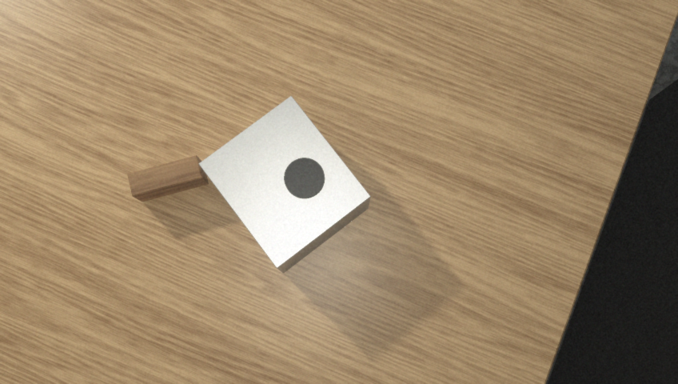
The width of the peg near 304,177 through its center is 4 cm.
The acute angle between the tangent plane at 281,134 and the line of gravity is 90°.
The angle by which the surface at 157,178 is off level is 0°.
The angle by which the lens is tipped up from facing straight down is 10°.
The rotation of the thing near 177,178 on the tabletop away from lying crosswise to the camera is 15°.
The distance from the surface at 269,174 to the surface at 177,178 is 10 cm.
